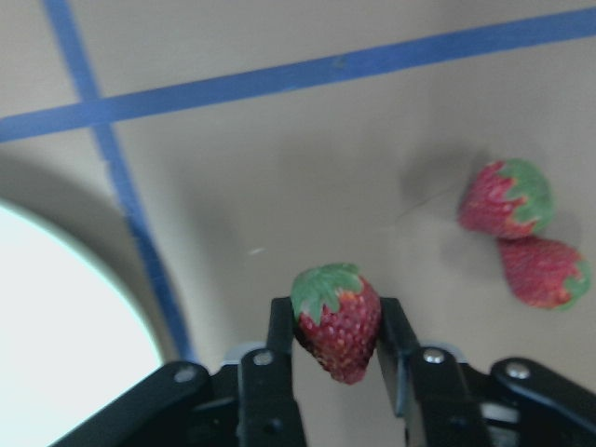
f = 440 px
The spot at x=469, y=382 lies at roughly 0.103m from the camera.
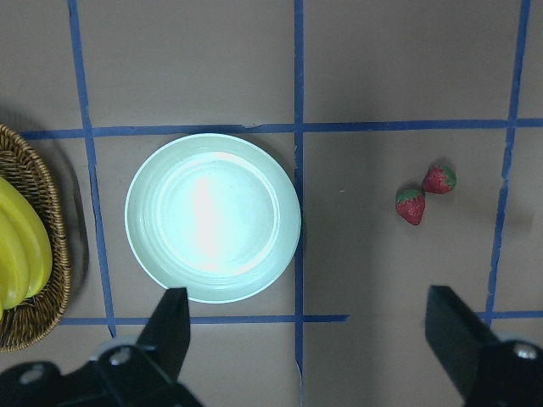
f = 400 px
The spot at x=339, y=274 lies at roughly 0.489m from the camera.
